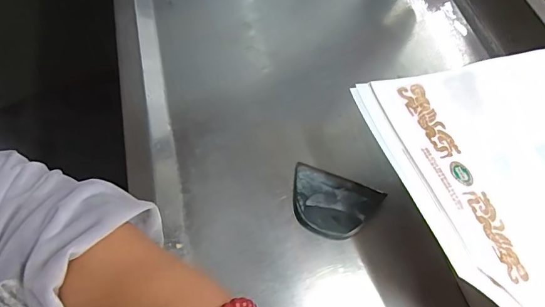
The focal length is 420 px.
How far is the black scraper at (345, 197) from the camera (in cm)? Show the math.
Endpoints: (294, 168), (384, 200)
Real span ≈ 8.5 cm
Apparent span = √((384 − 294)² + (200 − 168)²) = 96 px
Distance = focal length × real span / apparent span = 420 × 8.5 / 96 = 37.2 cm
